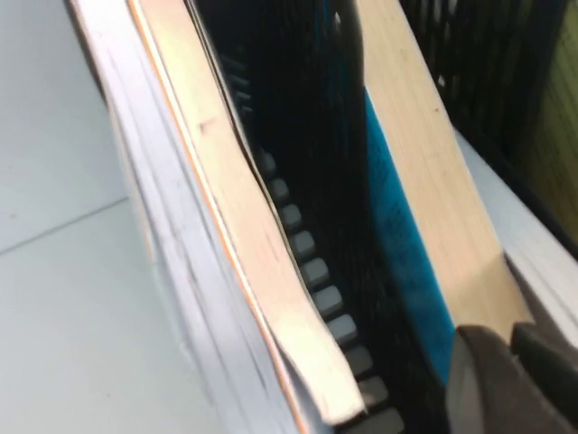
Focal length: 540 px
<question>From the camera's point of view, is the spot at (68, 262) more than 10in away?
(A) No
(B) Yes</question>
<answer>B</answer>
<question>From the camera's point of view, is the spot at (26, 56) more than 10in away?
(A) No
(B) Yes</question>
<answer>B</answer>
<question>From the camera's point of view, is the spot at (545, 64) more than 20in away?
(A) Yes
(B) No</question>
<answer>B</answer>
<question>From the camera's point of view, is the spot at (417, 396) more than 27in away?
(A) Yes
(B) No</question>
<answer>B</answer>
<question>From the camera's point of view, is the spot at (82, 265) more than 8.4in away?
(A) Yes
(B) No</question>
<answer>A</answer>
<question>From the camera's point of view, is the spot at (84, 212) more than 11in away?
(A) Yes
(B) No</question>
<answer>A</answer>
